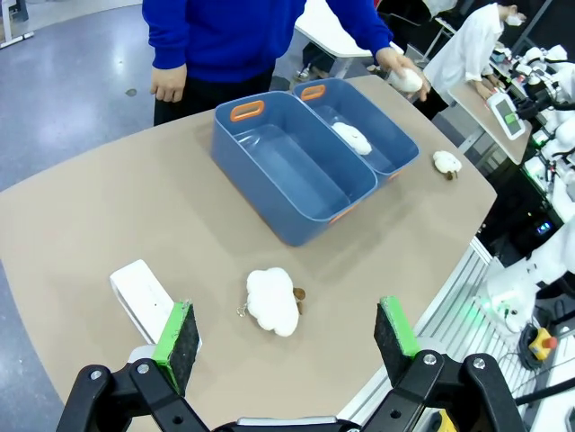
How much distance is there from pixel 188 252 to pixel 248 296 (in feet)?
0.383

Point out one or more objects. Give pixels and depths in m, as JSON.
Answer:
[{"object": "white box", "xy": [145, 301], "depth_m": 0.349}]

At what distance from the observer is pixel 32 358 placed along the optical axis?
0.915 metres

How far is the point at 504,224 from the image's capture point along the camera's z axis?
1746 mm

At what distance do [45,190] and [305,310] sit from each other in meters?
0.477

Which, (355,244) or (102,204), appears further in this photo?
(355,244)

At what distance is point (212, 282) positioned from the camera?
18.33 inches

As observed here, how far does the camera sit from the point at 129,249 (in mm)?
446

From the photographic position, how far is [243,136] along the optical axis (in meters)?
0.637

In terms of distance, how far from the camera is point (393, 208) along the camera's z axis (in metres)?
0.690

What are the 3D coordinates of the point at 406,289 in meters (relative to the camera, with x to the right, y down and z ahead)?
(0.226, 0.129, 0.580)

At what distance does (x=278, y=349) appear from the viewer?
1.453 ft

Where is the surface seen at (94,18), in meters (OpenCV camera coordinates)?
(-1.812, -1.903, 2.258)

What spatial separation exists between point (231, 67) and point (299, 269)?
511 millimetres

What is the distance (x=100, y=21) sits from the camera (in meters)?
2.242

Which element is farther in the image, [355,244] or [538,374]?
[538,374]

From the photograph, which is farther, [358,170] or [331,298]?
[358,170]

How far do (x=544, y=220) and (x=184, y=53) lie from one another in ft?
9.710
